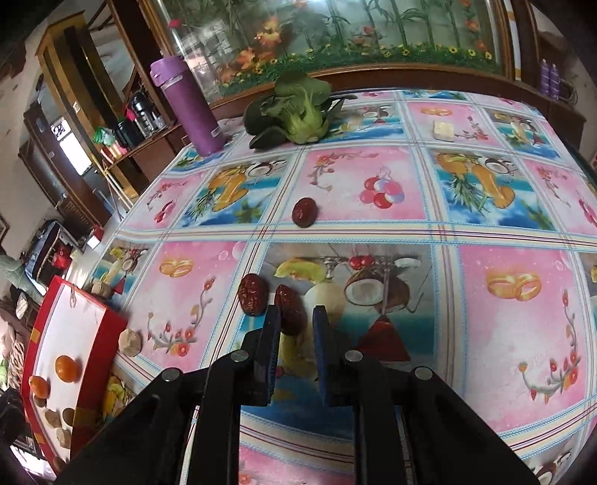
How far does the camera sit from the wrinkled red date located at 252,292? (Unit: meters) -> 0.148
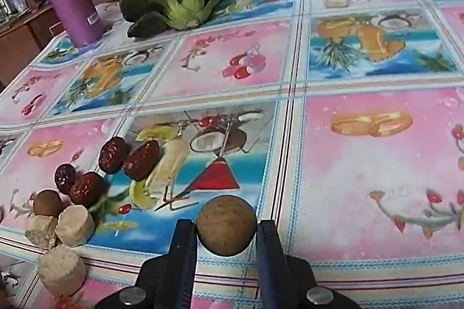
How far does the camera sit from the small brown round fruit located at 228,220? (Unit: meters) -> 0.115
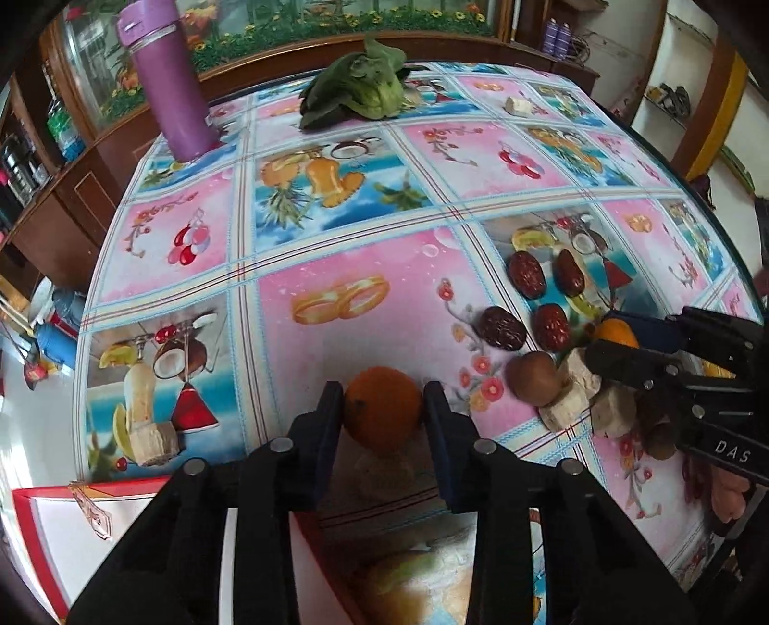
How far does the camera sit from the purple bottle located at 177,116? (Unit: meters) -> 0.203
